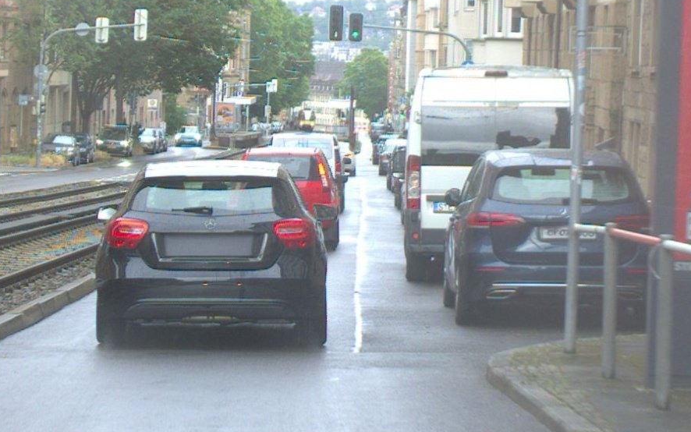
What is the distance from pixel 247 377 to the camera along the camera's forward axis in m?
17.0

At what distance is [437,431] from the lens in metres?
13.7

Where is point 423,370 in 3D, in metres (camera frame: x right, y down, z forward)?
(0.52, 1.02, 17.97)

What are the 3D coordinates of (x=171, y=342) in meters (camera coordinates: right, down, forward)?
(-1.30, 0.94, 19.90)

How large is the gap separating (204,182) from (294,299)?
1120 mm

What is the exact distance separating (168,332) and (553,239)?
383 centimetres

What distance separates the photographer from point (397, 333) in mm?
21318

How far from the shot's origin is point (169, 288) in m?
19.5

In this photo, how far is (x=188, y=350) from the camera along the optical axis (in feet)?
64.0

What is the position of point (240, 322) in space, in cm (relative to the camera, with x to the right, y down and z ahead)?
(-77, 78, 1963)

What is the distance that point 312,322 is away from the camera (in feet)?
65.8

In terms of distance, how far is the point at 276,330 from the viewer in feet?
64.1

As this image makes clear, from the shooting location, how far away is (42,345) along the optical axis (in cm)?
1942

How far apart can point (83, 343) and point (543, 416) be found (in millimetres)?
5895

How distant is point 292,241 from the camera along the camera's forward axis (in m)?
19.6
